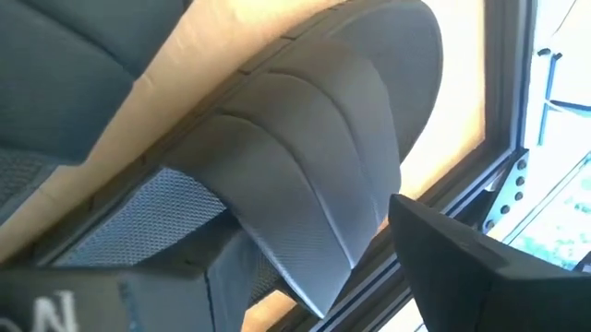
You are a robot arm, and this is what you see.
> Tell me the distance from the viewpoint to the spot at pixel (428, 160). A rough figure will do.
Approximately 9 inches
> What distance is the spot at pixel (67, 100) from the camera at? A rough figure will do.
Approximately 3 inches
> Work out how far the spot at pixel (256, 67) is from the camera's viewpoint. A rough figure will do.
Approximately 4 inches
